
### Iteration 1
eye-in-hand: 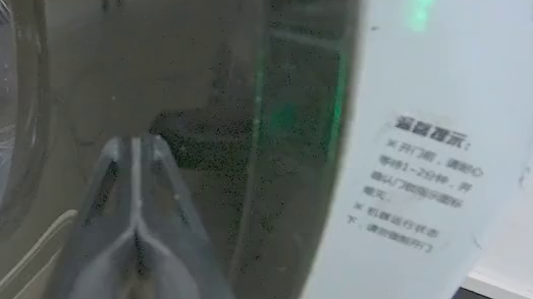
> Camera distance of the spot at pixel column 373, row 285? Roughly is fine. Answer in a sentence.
Its depth is about 201 millimeters.
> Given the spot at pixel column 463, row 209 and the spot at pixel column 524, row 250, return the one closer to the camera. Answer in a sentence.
The spot at pixel column 463, row 209 is closer to the camera.
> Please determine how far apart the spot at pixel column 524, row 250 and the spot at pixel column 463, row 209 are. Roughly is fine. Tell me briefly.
roughly 665 millimeters

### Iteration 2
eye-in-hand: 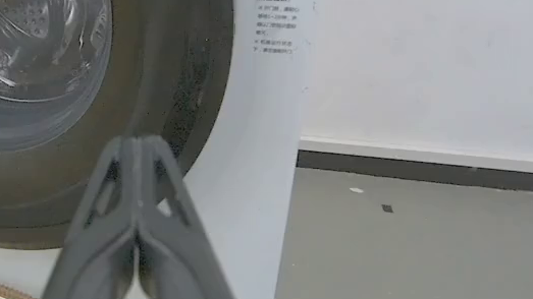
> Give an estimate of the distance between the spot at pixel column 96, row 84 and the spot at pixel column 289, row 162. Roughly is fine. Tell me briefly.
Roughly 180 millimeters in a straight line.
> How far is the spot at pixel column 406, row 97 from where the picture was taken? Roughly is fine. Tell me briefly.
Depth: 971 millimeters.
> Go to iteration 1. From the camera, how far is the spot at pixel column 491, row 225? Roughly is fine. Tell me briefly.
179 millimeters.
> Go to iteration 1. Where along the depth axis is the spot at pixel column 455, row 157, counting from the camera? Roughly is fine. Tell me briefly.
Estimated at 172 millimeters.
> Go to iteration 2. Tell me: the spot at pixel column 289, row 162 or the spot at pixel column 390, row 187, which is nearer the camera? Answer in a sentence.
That's the spot at pixel column 289, row 162.
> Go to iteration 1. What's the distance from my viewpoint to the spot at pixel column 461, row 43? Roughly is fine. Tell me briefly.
About 156 millimeters.
